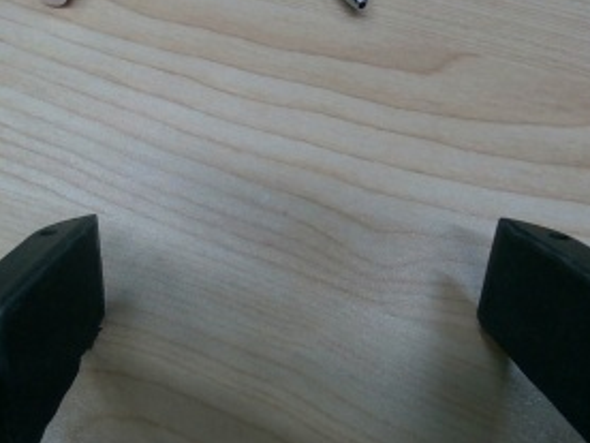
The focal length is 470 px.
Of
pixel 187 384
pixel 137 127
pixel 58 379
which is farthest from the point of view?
pixel 137 127

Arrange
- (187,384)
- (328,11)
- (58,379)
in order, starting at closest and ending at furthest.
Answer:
(58,379) → (187,384) → (328,11)

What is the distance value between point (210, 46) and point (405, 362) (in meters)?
0.101

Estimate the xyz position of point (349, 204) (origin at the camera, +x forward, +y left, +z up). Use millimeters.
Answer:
(117, -13, 4)

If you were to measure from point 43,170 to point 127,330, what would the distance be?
0.159 feet

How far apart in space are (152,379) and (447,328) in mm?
65

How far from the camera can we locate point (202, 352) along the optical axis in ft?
0.323

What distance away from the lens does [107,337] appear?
0.322 feet

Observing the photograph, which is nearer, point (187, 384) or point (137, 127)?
point (187, 384)

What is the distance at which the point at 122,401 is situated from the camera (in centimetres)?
9.3

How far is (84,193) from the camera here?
11.1 cm

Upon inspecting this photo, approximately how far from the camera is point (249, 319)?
0.102m

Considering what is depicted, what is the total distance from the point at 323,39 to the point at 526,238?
3.42 inches

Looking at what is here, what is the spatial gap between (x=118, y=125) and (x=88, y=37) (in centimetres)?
3.6

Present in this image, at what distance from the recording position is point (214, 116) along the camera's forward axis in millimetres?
124

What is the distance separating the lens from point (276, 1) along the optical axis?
147mm

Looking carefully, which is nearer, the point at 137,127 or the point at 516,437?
the point at 516,437

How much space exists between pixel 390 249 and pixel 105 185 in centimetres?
7.1

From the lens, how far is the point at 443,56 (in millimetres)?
142

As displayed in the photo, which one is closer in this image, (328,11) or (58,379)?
(58,379)

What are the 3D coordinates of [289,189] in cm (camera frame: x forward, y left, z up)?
(11.7, 0.2, 0.8)

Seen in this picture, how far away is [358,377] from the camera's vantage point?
0.100 metres

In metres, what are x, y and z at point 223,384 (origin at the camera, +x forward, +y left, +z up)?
(0.097, 0.015, -0.034)
